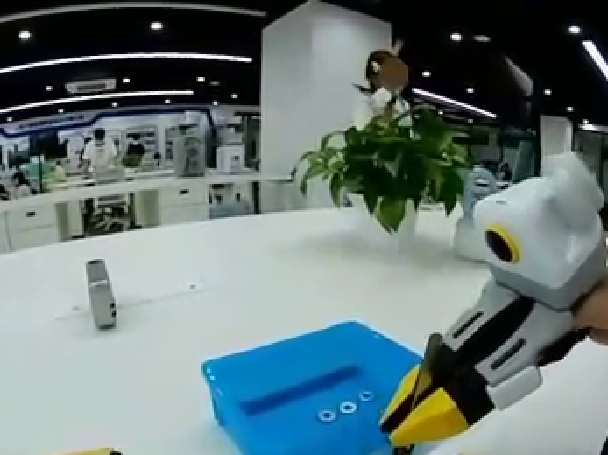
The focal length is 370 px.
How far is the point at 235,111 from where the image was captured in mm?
5290

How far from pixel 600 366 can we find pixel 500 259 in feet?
1.09

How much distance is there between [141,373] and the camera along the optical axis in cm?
33.9

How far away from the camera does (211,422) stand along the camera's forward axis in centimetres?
27.7

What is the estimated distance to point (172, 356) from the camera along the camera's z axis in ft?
1.24

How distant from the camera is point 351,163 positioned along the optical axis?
2.557 feet

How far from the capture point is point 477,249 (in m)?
0.76

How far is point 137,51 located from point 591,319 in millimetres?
5161

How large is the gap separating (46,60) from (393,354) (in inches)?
202.76

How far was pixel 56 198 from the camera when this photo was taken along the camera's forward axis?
2.22 m

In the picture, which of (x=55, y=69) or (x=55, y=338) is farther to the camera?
(x=55, y=69)

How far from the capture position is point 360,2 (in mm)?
3242

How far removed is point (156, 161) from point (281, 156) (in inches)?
99.00

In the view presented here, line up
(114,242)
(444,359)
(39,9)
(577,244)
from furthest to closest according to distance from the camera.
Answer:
1. (39,9)
2. (114,242)
3. (444,359)
4. (577,244)

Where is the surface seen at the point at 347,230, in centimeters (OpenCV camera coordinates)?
(12.4, 0.7, 104.3)

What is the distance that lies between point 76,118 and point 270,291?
5.51 metres

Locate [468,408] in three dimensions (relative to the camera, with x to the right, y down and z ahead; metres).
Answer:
(0.094, 0.099, 0.175)

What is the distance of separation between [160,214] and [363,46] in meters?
2.39

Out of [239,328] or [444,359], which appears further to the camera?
[239,328]

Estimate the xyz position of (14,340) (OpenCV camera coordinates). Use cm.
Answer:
(-39.6, 14.0, 37.4)

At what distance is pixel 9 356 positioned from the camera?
0.34 metres

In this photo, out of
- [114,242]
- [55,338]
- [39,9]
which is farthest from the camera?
[39,9]

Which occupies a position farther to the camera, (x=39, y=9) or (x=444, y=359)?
(x=39, y=9)
